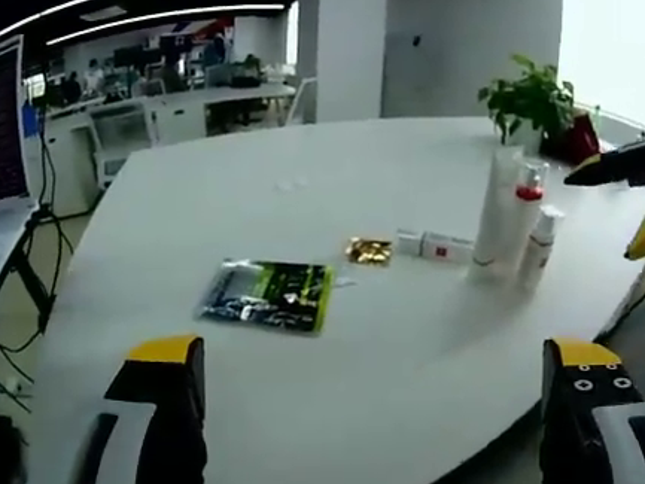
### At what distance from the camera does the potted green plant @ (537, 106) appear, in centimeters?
About 78.0 centimeters.

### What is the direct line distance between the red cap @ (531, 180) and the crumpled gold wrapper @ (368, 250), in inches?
My estimate is 10.0 inches.

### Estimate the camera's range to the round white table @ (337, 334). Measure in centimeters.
The depth is 34.0 centimeters.

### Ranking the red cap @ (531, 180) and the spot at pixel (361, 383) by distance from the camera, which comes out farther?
That would be the red cap @ (531, 180).

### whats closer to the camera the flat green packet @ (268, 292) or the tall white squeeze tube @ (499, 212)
It's the tall white squeeze tube.

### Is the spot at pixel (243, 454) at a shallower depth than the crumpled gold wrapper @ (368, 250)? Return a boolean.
true

